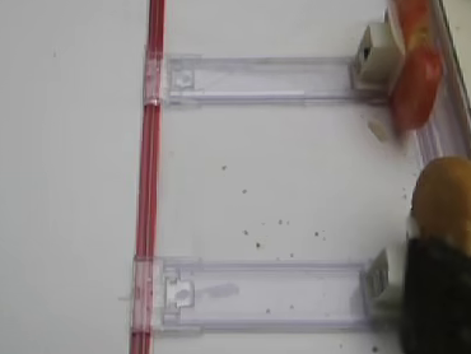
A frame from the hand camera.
How deep is the tray @ (470,138) relative to the fingertips, in the gripper's pointing direction? Round it. Tell me briefly.
23 cm from the fingertips.

Where's the tray @ (470,138) relative to the claw, left or right? Tell me briefly.
Going by the photo, right.

